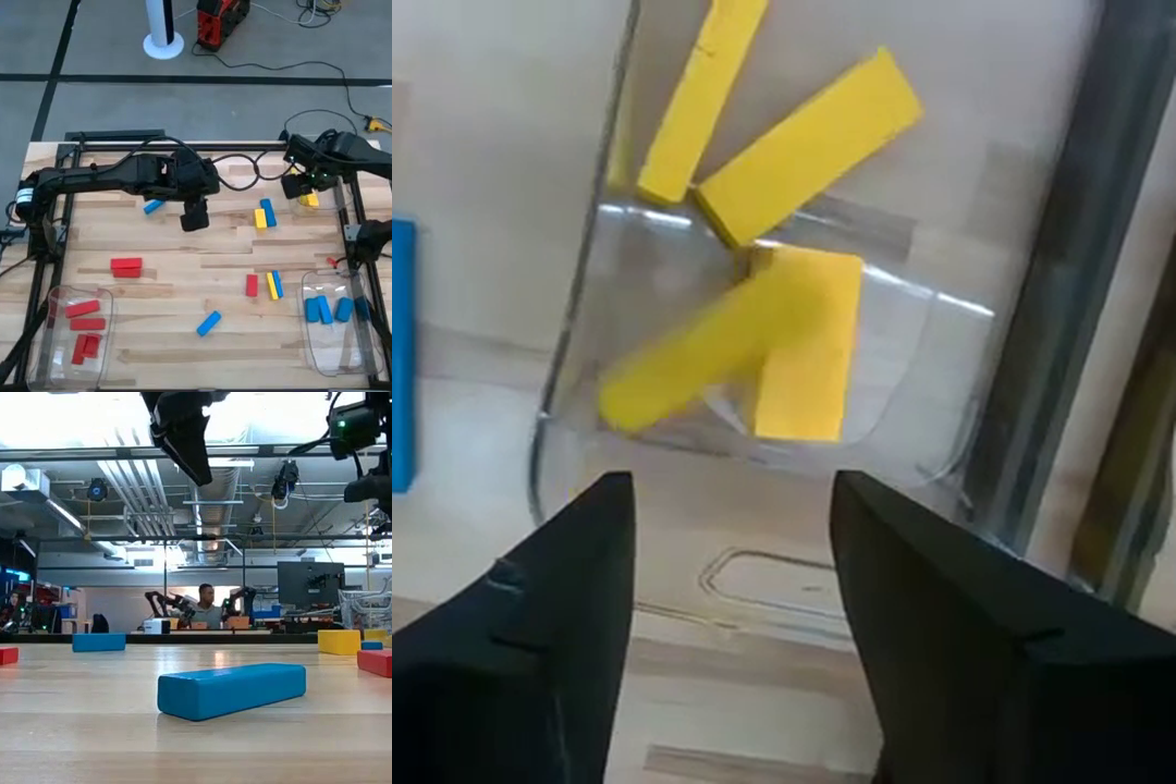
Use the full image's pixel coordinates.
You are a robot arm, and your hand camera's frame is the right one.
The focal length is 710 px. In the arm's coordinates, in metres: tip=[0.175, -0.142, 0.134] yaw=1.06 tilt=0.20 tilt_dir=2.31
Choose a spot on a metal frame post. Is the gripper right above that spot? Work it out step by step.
Metal frame post: pixel (1081, 283)
Where the gripper would land: (693, 384)
Error right in the image: about 0.144 m
Error up in the image: about 0.032 m
Image right, in the arm's axes = (cos(yaw), sin(yaw)) = (cos(1.06), sin(1.06)) = (0.489, 0.872)
Image up, in the arm's axes = (-sin(yaw), cos(yaw)) = (-0.872, 0.489)
Move = error right * image right + error up * image up = 0.144 * (0.489, 0.872) + 0.032 * (-0.872, 0.489) = (0.043, 0.141) m
Goal = tip + move = (0.175, -0.142) + (0.043, 0.141) = (0.218, -0.001) m
Distance to move = sqrt(0.043^2 + 0.141^2) = 0.147 m
Lined up (within 0.02 m)? 0.147 >= 0.02, so no
